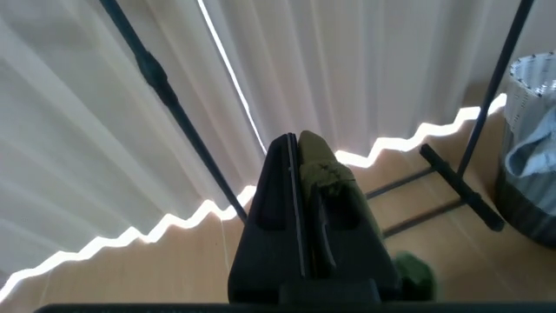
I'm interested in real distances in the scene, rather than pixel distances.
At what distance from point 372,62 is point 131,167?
0.893m

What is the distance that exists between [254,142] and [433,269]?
72.4 centimetres

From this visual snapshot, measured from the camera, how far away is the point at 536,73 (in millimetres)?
778

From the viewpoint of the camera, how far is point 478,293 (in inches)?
32.40

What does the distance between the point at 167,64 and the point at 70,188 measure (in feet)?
1.993

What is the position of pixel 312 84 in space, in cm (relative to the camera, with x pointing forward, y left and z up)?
(91.9, -12.3, 23.2)

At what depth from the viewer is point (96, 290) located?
3.735ft

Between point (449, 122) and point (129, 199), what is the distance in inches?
52.94

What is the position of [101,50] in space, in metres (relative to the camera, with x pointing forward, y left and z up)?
(0.703, 0.430, 0.262)

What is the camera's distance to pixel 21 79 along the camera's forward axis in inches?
28.27

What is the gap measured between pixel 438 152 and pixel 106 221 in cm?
138.9

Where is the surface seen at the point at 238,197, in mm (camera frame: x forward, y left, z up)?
(1231, 155, -178)

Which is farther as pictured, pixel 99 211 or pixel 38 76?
pixel 99 211

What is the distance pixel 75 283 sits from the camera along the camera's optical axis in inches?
46.70

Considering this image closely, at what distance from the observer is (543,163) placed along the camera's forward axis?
645mm

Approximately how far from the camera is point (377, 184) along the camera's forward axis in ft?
3.747

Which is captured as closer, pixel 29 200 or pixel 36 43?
pixel 36 43

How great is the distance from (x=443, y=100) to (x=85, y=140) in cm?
128.5

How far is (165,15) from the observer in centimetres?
68.9

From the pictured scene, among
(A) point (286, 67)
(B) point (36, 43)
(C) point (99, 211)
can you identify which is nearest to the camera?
(B) point (36, 43)

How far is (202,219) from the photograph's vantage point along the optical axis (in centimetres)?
123.5

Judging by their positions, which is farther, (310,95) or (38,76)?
(310,95)

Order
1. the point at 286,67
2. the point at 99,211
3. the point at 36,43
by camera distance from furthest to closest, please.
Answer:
the point at 99,211
the point at 286,67
the point at 36,43
